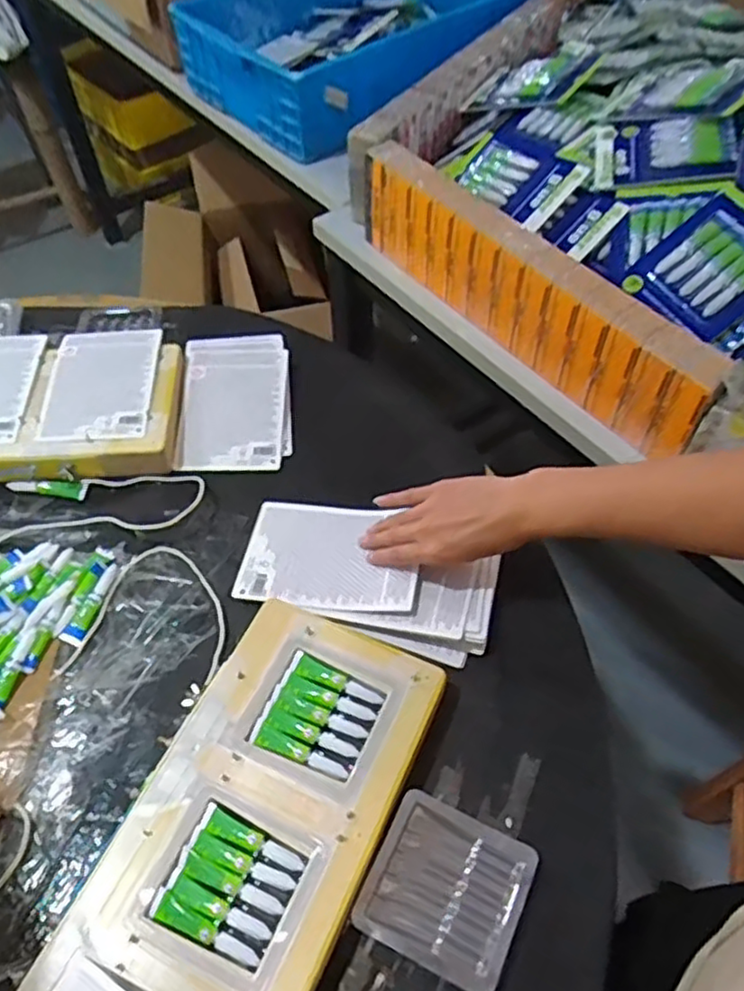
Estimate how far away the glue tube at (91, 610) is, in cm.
64.1
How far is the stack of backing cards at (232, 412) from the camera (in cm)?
77.8
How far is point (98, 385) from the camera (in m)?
0.752
